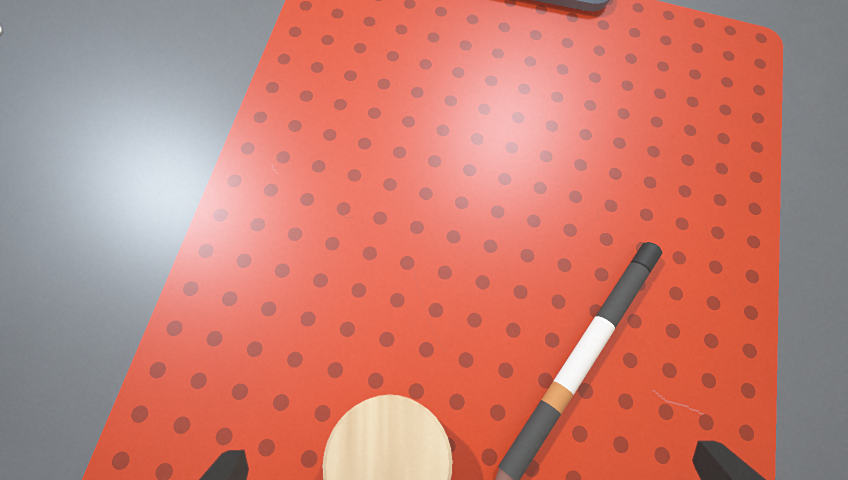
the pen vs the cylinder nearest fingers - the cylinder
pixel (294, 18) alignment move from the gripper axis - 7 cm to the left, then 9 cm up
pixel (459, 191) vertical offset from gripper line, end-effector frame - 2 cm up
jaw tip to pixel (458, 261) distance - 10 cm
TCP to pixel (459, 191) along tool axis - 12 cm
